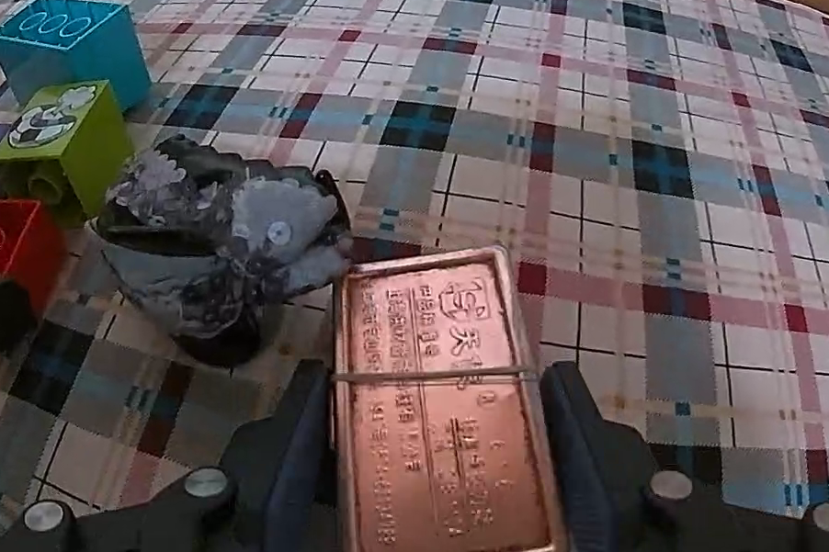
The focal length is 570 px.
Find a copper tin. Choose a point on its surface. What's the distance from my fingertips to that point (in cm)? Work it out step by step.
Where the fingertips would meet: pixel (438, 385), depth ≈ 12.9 cm
Copper tin: pixel (451, 415), depth ≈ 10.6 cm
Ahead = object depth - fingertip depth = 10.6 - 12.9 = -2.3 cm
Right of the fingertips ≈ 0.2 cm
Down from the fingertips ≈ 0.0 cm
Total distance = √(ahead² + right² + down²) = √((-2.3)² + 0.2² + 0.0²) = 2.3 cm
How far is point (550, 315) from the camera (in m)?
0.143
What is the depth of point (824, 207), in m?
0.172
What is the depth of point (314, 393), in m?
0.104
